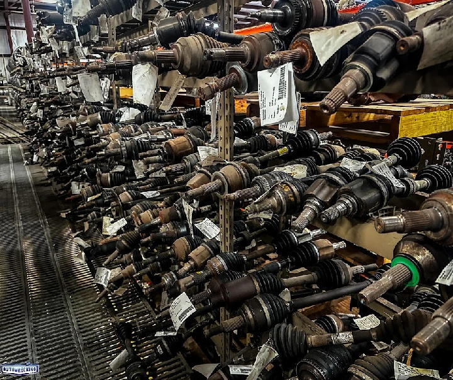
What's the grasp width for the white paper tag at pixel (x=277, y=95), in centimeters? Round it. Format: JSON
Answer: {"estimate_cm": 9}
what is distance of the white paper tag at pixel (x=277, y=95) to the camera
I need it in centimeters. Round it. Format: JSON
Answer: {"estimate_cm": 117}
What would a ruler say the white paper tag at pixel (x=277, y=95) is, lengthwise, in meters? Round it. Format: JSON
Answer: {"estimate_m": 0.13}
